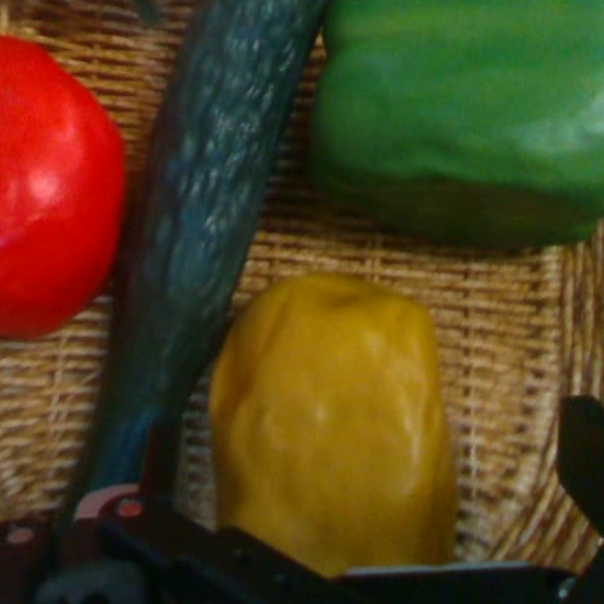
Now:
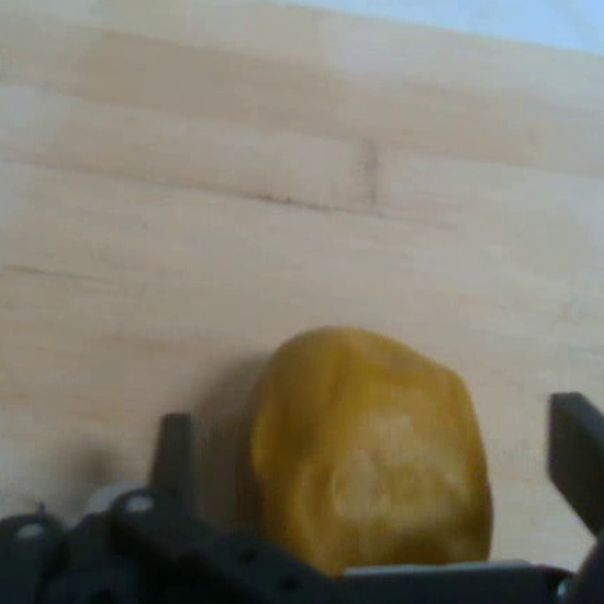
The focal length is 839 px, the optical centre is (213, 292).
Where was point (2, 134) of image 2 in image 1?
out of view
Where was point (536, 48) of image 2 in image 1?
out of view
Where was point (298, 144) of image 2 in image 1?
out of view
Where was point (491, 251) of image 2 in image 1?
out of view
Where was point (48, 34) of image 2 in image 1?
out of view
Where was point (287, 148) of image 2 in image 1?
out of view
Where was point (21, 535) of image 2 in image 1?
on the gripper
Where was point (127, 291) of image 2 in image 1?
out of view
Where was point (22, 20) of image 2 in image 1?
out of view
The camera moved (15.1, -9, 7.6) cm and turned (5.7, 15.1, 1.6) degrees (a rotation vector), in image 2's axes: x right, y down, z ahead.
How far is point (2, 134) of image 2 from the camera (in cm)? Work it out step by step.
Match in image 1: out of view, so can't triangulate
Depth ≈ 23.7 cm
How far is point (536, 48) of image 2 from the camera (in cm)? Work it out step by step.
Match in image 1: out of view, so can't triangulate
Depth ≈ 27.5 cm
